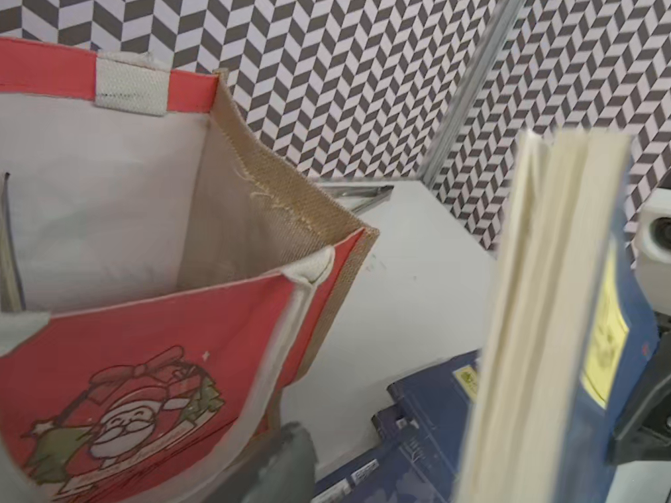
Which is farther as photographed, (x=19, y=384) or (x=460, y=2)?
(x=460, y=2)

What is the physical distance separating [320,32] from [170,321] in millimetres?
532

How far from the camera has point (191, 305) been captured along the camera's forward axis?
9.99 inches

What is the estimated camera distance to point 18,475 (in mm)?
258

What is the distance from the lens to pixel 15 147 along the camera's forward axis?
0.36 meters

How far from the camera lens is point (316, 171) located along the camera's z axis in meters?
0.84

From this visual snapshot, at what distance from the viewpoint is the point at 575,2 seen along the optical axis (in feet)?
2.21

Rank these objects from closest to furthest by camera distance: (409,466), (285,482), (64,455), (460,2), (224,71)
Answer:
(285,482), (64,455), (224,71), (409,466), (460,2)

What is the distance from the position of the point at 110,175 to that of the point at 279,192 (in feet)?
0.44

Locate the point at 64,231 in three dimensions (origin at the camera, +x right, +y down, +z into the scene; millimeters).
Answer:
(-198, -17, 419)

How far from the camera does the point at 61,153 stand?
37.7 cm

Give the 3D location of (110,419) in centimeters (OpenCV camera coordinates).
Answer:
(-11.5, 8.5, 29.3)

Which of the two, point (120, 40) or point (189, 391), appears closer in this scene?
point (189, 391)

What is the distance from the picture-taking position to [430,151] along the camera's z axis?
956mm

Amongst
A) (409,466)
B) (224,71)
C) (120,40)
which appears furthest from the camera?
(120,40)

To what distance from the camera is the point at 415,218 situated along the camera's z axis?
877 mm

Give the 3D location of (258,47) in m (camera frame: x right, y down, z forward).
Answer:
(-0.094, -0.259, 0.642)

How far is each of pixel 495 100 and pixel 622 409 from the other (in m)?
0.75

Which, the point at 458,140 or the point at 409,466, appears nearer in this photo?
the point at 409,466

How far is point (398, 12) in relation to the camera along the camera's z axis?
27.71 inches

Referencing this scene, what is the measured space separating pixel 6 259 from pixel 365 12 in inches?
21.42

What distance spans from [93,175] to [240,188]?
104mm

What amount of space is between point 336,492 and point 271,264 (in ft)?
0.69
